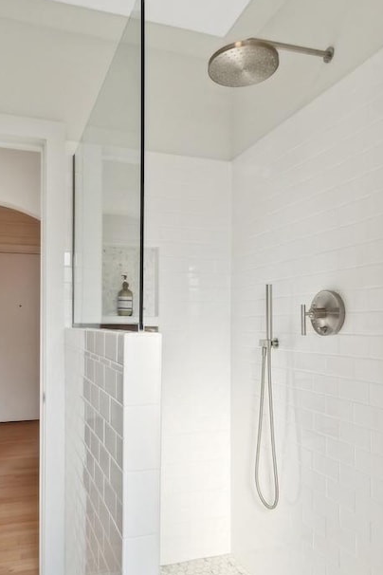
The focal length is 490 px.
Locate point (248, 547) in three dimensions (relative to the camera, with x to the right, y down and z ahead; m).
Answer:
(0.28, 1.26, 2.34)

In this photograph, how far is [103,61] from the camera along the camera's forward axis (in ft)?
8.00

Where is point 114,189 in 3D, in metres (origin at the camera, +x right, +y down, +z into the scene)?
(-0.23, -0.30, 1.49)

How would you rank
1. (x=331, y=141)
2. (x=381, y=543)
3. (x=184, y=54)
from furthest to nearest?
(x=184, y=54) > (x=331, y=141) > (x=381, y=543)

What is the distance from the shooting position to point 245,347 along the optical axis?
2419 millimetres

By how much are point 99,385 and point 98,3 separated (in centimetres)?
168

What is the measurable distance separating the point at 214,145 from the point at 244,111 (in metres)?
0.22

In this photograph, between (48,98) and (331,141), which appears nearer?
(331,141)

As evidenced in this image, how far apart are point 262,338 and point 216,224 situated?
26.5 inches

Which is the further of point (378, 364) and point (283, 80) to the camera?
point (283, 80)

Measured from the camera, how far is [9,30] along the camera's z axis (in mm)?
2280

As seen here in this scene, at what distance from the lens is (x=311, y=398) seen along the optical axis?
1.89 metres

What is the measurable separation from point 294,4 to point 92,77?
972 millimetres

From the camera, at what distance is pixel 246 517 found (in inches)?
93.2

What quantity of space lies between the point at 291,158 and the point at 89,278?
98 cm

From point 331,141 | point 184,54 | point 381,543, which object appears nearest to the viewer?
point 381,543

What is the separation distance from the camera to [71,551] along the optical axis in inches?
77.2

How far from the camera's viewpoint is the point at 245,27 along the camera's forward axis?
236 cm

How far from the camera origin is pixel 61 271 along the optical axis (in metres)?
2.27

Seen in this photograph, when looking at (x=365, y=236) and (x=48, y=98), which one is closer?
(x=365, y=236)

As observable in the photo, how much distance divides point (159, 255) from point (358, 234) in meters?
1.06

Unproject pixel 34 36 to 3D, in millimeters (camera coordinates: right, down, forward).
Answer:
(-739, -1175, 2323)

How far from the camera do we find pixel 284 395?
2.07m
